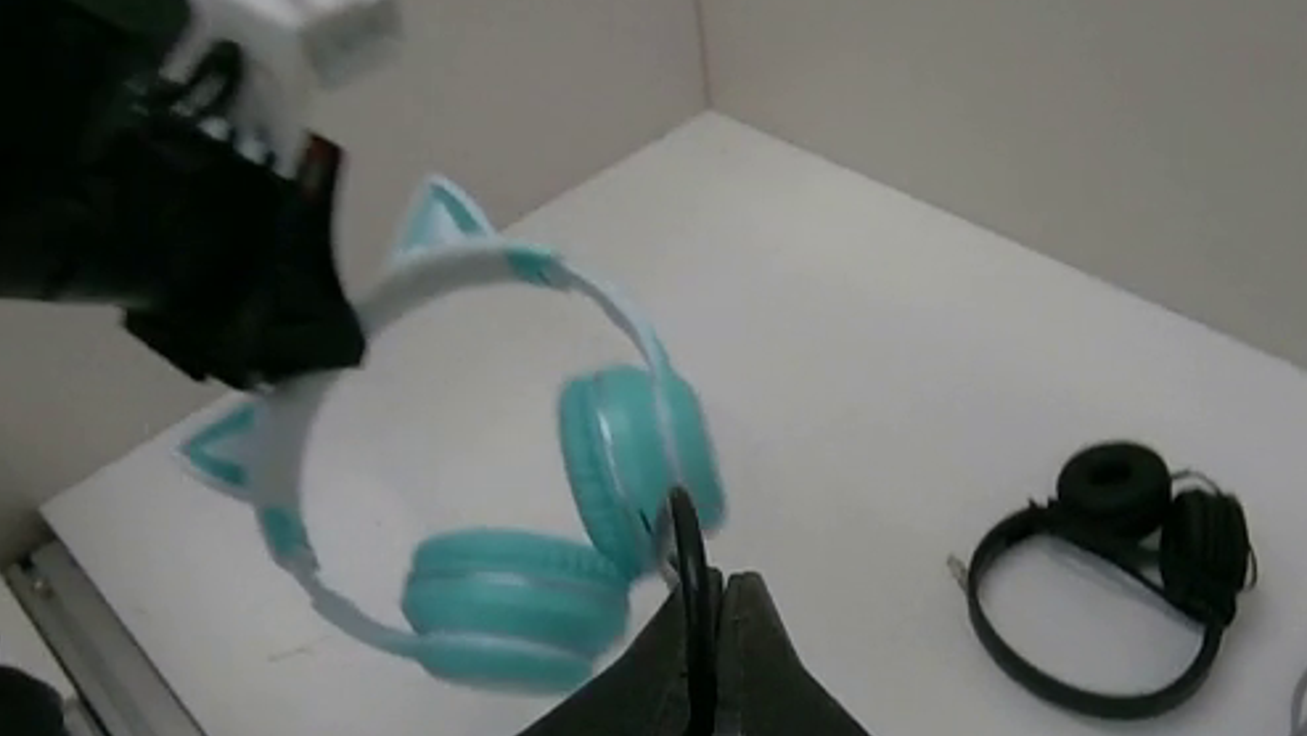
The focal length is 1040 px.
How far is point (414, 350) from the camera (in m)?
0.829
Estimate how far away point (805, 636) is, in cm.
62.9
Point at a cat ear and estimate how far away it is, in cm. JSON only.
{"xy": [443, 213], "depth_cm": 46.5}
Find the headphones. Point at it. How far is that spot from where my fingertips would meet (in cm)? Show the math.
Where the fingertips would meet: at (723, 592), depth ≈ 14.9 cm
Headphones: at (1120, 499), depth ≈ 62.0 cm
Forward = object depth - fingertip depth = 62.0 - 14.9 = 47.1 cm
Right of the fingertips ≈ 21.9 cm
Down from the fingertips ≈ 0.5 cm
Distance = √(forward² + right² + down²) = √(47.1² + 21.9² + 0.5²) = 51.9 cm
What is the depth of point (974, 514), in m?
0.682
